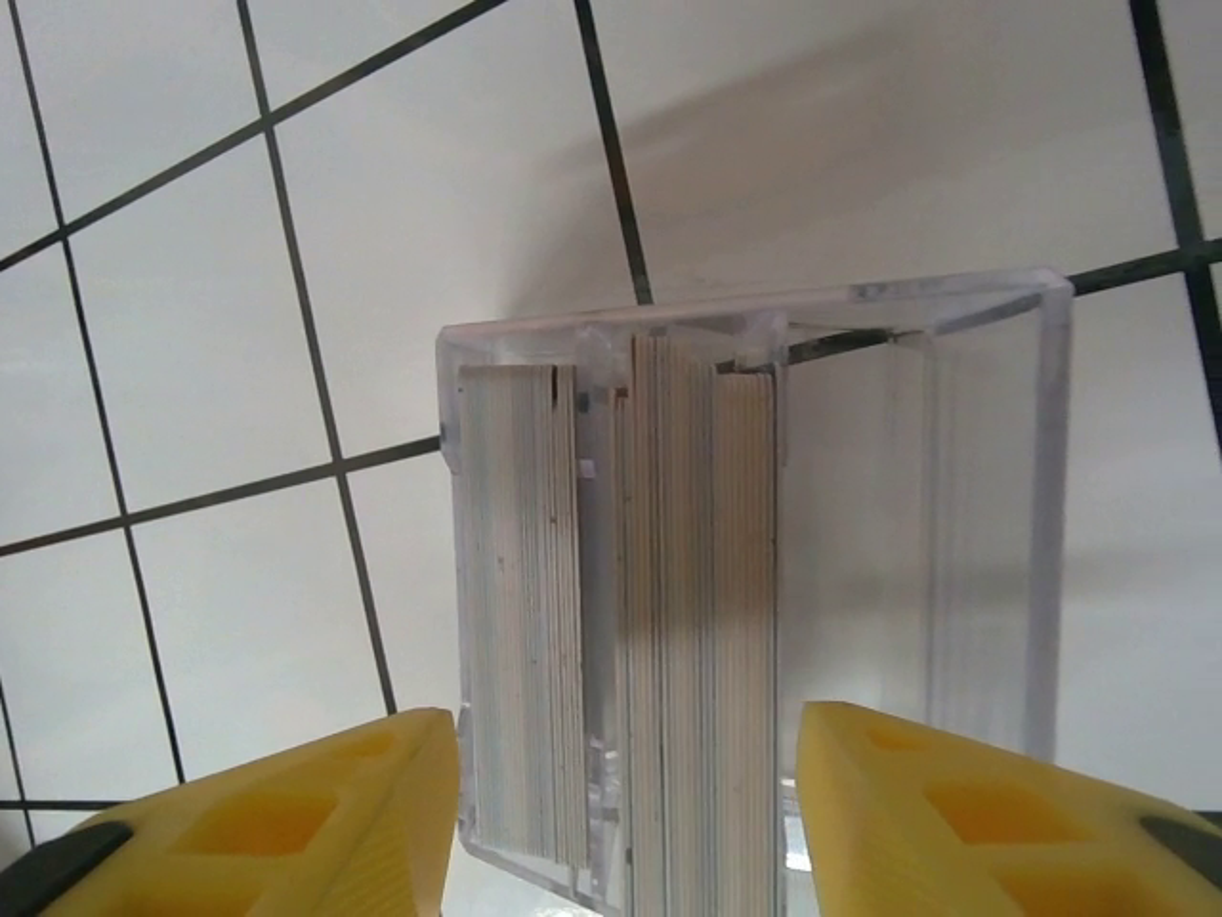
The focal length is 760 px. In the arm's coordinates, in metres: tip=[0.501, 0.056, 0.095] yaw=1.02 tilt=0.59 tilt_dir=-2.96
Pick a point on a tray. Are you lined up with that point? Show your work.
Tray: pixel (993, 518)
Where the gripper would land: (772, 609)
Gap right in the picture ≈ 0.044 m
Gap up in the picture ≈ 0.021 m
Picture right, in the arm's axes = (cos(yaw), sin(yaw)) = (cos(1.02), sin(1.02)) = (0.523, 0.852)
Picture up, in the arm's axes = (-sin(yaw), cos(yaw)) = (-0.852, 0.523)
Move = gap right × picture right + gap up × picture up = 0.044 × (0.523, 0.852) + 0.021 × (-0.852, 0.523) = (0.005, 0.048) m
New position = tip + move = (0.501, 0.056) + (0.005, 0.048) = (0.506, 0.104) m
Distance to move = √(0.005² + 0.048²) = 0.048 m
Lined up (within 0.02 m)? 0.048 ≥ 0.02, so no
